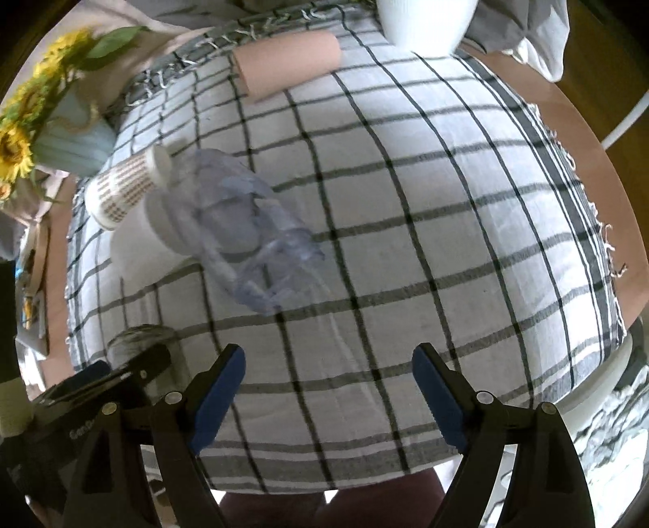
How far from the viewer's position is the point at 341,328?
0.171 metres

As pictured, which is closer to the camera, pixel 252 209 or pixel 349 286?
pixel 252 209

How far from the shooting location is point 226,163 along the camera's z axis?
5.69 inches

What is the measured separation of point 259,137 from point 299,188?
0.080 metres

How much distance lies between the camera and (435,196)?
0.586 feet

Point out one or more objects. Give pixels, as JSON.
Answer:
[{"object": "sunflower vase", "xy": [61, 122]}, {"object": "white vase", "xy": [422, 20]}]

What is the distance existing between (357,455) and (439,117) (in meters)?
0.306

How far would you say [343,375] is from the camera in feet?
0.543

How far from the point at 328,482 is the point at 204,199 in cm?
22.5

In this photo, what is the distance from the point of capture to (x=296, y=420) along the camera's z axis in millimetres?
164

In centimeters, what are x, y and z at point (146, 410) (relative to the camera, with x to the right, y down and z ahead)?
(-6.3, 4.6, 6.1)

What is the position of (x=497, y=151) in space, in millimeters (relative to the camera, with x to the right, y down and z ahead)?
(164, -123, 177)

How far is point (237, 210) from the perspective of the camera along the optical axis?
0.428ft

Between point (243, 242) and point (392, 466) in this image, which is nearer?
point (243, 242)

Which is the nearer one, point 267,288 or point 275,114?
point 267,288

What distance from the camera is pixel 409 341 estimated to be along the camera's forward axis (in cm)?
16.4

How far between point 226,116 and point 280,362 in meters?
0.264

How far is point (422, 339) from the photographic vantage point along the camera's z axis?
16.3 centimetres
